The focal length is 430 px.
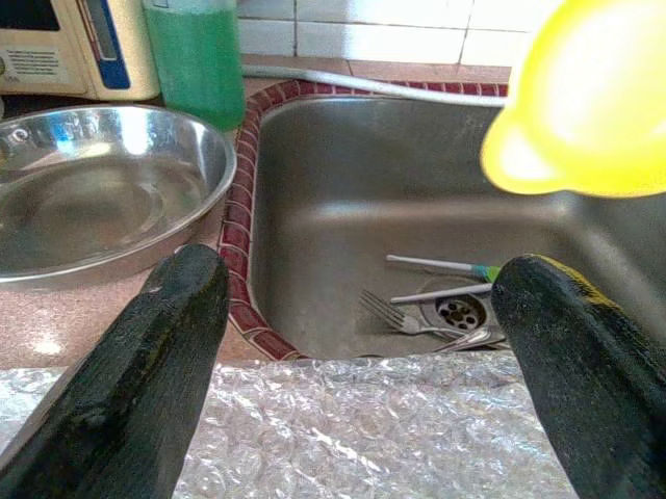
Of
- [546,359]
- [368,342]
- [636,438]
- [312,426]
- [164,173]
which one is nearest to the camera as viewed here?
[636,438]

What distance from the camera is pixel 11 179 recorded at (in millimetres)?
259

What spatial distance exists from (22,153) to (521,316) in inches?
11.52

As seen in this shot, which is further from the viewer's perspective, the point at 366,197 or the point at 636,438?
the point at 366,197

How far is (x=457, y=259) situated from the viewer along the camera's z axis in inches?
18.15

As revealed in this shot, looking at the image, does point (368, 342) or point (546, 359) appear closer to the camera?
point (546, 359)

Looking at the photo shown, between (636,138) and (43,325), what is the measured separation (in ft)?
0.93

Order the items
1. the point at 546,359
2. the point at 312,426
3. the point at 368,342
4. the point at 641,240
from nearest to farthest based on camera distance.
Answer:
the point at 546,359
the point at 312,426
the point at 368,342
the point at 641,240

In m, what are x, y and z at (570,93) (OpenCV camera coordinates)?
(0.109, -0.074, 0.195)

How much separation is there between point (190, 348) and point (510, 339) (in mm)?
70

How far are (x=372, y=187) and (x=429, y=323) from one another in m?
0.17

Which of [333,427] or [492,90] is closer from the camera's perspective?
[333,427]

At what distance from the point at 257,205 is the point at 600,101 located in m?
0.21

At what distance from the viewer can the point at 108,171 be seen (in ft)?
0.90

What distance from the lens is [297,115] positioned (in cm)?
40.7

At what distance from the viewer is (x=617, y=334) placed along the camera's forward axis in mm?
68

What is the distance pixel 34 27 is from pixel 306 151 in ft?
0.76

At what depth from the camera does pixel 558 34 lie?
18.5cm

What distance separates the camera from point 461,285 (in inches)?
17.08

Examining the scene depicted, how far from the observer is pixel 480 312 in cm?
41.2

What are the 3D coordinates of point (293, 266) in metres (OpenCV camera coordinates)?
(-0.042, 0.016, 0.424)

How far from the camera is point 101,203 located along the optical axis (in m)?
0.25

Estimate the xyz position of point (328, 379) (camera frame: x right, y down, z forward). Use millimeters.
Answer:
(-3, 46, 152)
